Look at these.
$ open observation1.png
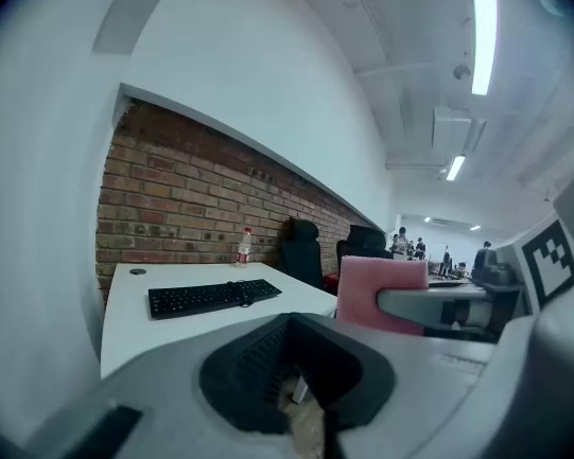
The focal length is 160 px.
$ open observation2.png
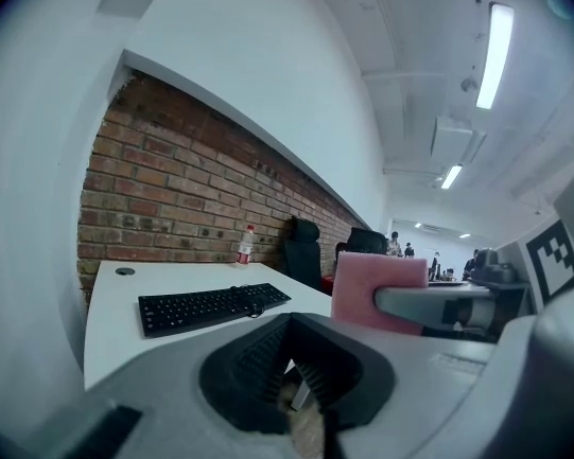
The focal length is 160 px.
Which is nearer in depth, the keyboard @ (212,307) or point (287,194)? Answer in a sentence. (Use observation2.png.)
In the comparison between the keyboard @ (212,307) and point (287,194), the closer to the camera is the keyboard @ (212,307).
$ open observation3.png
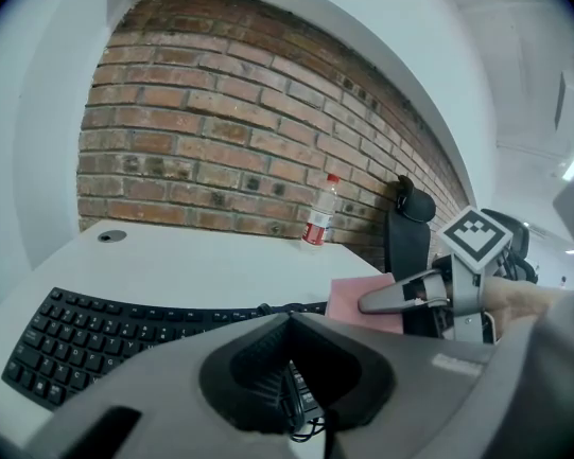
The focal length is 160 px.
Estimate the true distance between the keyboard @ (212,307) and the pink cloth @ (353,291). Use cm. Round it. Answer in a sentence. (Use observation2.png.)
The distance from the keyboard @ (212,307) to the pink cloth @ (353,291) is 35 cm.
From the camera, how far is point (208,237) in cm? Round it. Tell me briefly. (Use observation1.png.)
The image puts point (208,237) at a depth of 79 cm.
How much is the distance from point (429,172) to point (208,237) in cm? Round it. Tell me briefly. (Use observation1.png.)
The 3D distance between point (429,172) and point (208,237) comes to 474 cm.
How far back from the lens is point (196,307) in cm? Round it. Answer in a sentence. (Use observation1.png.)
Relative to the camera, point (196,307) sits at a depth of 37 cm.
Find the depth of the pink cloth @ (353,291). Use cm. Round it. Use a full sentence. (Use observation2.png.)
The distance from the camera to the pink cloth @ (353,291) comes out to 15 cm.
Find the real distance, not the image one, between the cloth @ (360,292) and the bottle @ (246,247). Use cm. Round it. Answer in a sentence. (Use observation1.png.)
Measured point to point, the cloth @ (360,292) and the bottle @ (246,247) are 74 cm apart.
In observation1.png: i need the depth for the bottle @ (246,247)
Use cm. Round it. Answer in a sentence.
In camera coordinates, the bottle @ (246,247) has a depth of 84 cm.
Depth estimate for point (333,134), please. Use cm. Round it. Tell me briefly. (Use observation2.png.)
The camera sees point (333,134) at a depth of 116 cm.
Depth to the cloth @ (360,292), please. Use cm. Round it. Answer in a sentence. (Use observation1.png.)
Relative to the camera, the cloth @ (360,292) sits at a depth of 15 cm.
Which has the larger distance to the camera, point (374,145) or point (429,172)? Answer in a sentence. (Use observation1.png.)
Given point (374,145) and point (429,172), the farther one from the lens is point (429,172).
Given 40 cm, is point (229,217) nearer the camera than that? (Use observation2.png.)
no
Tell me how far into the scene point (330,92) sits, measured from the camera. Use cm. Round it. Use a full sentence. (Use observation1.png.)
The distance from the camera to point (330,92) comes out to 117 cm.
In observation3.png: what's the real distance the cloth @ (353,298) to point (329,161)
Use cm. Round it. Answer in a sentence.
The distance of the cloth @ (353,298) from point (329,161) is about 43 cm.
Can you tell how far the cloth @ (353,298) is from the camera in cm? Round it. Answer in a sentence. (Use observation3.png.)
Looking through the camera, the cloth @ (353,298) is about 20 cm away.
